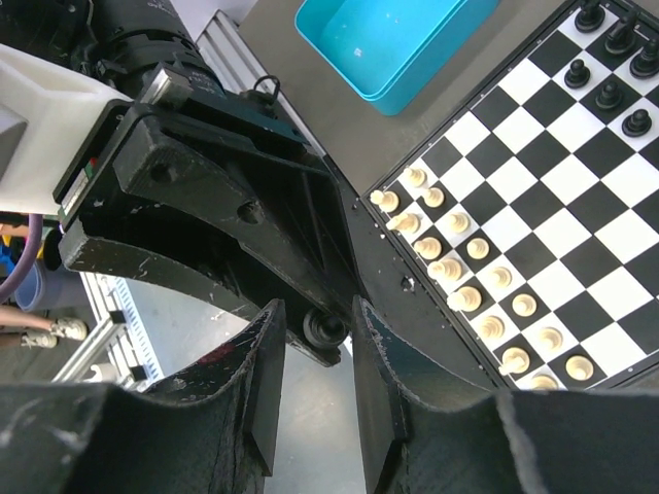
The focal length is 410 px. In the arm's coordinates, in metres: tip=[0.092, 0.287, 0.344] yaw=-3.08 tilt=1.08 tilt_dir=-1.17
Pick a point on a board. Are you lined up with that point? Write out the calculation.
Board: at (550, 182)
Where the gripper would land if lowered straight down: (344, 304)
Error right in the picture ≈ 0.070 m
Error up in the picture ≈ 0.115 m
Picture right, in the arm's axes = (cos(yaw), sin(yaw)) = (cos(-3.08), sin(-3.08)) = (-0.998, -0.062)
Picture up, in the arm's axes = (-sin(yaw), cos(yaw)) = (0.062, -0.998)
Move = error right × picture right + error up × picture up = 0.070 × (-0.998, -0.062) + 0.115 × (0.062, -0.998) = (-0.063, -0.119) m
New position = tip + move = (0.092, 0.287) + (-0.063, -0.119) = (0.029, 0.168) m
Distance to move = √((-0.063)² + (-0.119)²) = 0.135 m
Lined up (within 0.02 m)? 0.135 ≥ 0.02, so no
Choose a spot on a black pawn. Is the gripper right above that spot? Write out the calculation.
Black pawn: at (636, 124)
Where the gripper would land if lowered straight down: (344, 304)
Error right in the picture ≈ 0.139 m
Error up in the picture ≈ 0.154 m
Picture right, in the arm's axes = (cos(yaw), sin(yaw)) = (cos(-3.08), sin(-3.08)) = (-0.998, -0.062)
Picture up, in the arm's axes = (-sin(yaw), cos(yaw)) = (0.062, -0.998)
Move = error right × picture right + error up × picture up = 0.139 × (-0.998, -0.062) + 0.154 × (0.062, -0.998) = (-0.129, -0.162) m
New position = tip + move = (0.092, 0.287) + (-0.129, -0.162) = (-0.037, 0.125) m
Distance to move = √((-0.129)² + (-0.162)²) = 0.207 m
Lined up (within 0.02 m)? 0.207 ≥ 0.02, so no
